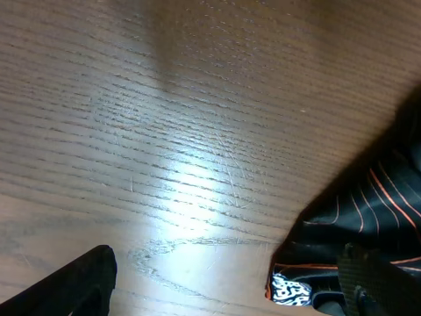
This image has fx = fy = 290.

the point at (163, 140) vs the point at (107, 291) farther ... the point at (163, 140)
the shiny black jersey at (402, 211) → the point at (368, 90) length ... 74 millimetres
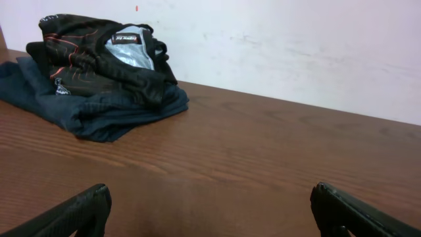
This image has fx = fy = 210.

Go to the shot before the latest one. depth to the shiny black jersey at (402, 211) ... 160 millimetres
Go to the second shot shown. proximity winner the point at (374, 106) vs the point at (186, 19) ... the point at (186, 19)
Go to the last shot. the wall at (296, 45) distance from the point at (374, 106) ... 320 millimetres
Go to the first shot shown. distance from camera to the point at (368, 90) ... 152 millimetres
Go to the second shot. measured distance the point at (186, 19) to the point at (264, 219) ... 479 millimetres
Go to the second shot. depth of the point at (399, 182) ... 403 millimetres
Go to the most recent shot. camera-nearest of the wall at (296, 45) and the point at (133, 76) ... the point at (133, 76)
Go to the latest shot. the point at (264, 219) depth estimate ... 283 millimetres
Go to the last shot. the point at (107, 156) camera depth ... 323 millimetres
